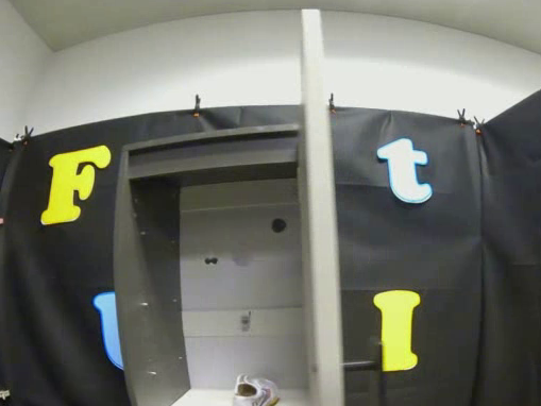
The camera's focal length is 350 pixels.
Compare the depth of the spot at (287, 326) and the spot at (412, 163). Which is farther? The spot at (412, 163)
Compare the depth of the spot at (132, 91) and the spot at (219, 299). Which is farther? The spot at (132, 91)
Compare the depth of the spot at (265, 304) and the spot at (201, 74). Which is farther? The spot at (201, 74)
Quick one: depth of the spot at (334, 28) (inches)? Around 52 in
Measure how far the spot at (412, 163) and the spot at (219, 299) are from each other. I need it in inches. Around 30 in
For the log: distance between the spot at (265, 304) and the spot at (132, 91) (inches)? Around 40 in
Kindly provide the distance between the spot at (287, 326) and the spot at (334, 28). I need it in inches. Around 53 in
